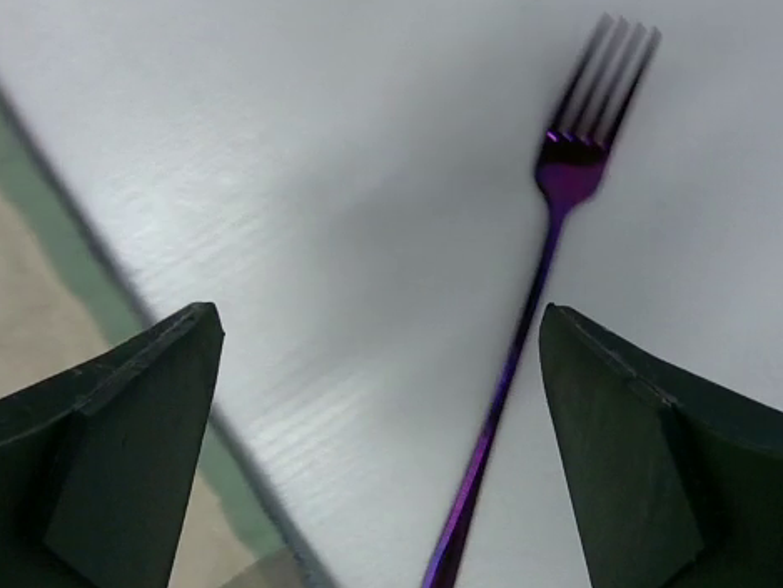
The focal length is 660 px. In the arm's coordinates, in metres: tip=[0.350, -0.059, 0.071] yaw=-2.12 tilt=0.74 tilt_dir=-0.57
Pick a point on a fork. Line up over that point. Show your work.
Fork: pixel (618, 54)
Going straight down, the gripper lands at: (375, 264)
Offset right in the image ≈ 0.079 m
Offset up in the image ≈ 0.068 m
Image right, in the arm's axes = (cos(yaw), sin(yaw)) = (cos(-2.12), sin(-2.12)) = (-0.522, -0.853)
Image up, in the arm's axes = (-sin(yaw), cos(yaw)) = (0.853, -0.522)
Move = offset right * image right + offset up * image up = 0.079 * (-0.522, -0.853) + 0.068 * (0.853, -0.522) = (0.017, -0.103) m
New position = tip + move = (0.350, -0.059) + (0.017, -0.103) = (0.367, -0.162) m
Length of the move = sqrt(0.017^2 + (-0.103)^2) = 0.104 m
Already lined up (within 0.02 m)? 0.104 >= 0.02, so no
